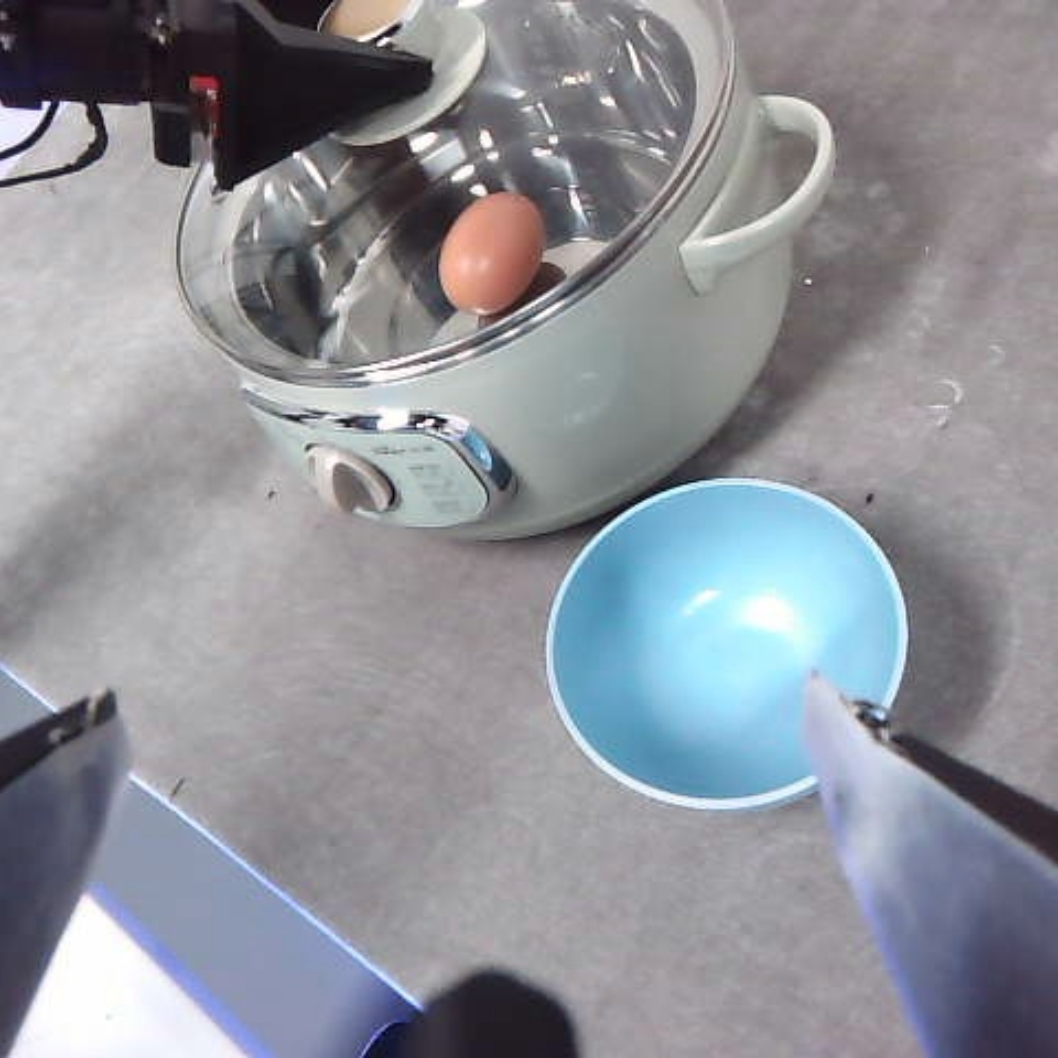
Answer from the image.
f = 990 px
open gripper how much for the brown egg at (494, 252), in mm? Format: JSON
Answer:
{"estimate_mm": 43}
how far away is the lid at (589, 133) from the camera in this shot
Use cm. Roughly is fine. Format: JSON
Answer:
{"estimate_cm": 44}
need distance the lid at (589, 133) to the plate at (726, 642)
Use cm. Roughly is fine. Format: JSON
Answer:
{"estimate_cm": 23}
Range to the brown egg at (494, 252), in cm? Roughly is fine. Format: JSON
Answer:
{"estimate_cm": 43}
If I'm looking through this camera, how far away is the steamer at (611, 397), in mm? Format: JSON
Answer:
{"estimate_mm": 358}
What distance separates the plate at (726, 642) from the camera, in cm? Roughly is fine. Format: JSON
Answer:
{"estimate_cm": 38}
